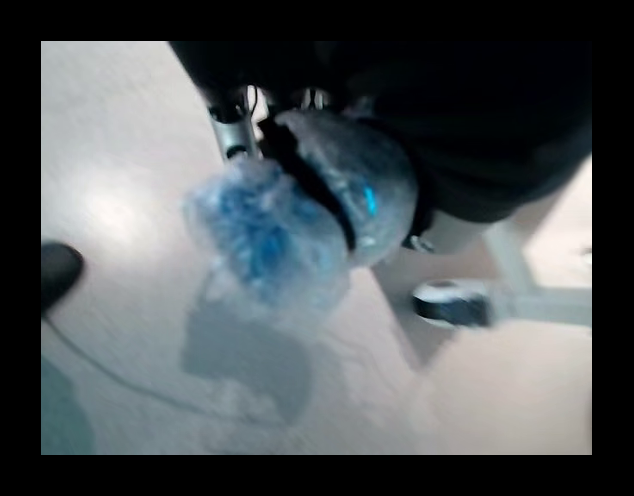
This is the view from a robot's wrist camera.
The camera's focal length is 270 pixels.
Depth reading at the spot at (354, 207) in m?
0.074 metres

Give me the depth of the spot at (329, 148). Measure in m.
0.077 metres

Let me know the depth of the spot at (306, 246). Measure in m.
0.071 metres

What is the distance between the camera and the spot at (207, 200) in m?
0.079 metres

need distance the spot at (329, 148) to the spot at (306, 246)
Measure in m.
0.029 metres

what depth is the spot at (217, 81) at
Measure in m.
0.084 metres

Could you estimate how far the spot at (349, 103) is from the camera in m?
0.078 metres

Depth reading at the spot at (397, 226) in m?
0.084 metres

